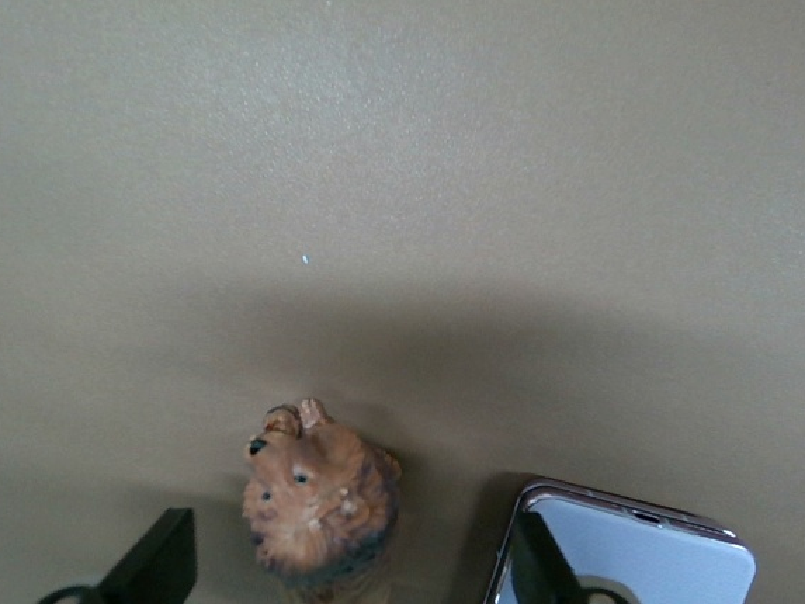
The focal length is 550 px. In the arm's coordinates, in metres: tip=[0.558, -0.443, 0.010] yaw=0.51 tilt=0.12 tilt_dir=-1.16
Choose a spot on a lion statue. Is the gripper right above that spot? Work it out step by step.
Lion statue: pixel (318, 502)
Where the gripper would land: (355, 523)
Error right in the image: about -0.002 m
Error up in the image: about 0.039 m
Image right, in the arm's axes = (cos(yaw), sin(yaw)) = (cos(0.51), sin(0.51)) = (0.873, 0.488)
Image up, in the arm's axes = (-sin(yaw), cos(yaw)) = (-0.488, 0.873)
Move = error right * image right + error up * image up = -0.002 * (0.873, 0.488) + 0.039 * (-0.488, 0.873) = (-0.021, 0.033) m
Target = tip + move = (0.558, -0.443) + (-0.021, 0.033) = (0.537, -0.410) m
Distance to move = sqrt((-0.021)^2 + 0.033^2) = 0.039 m
Lined up (within 0.02 m)? 0.039 >= 0.02, so no
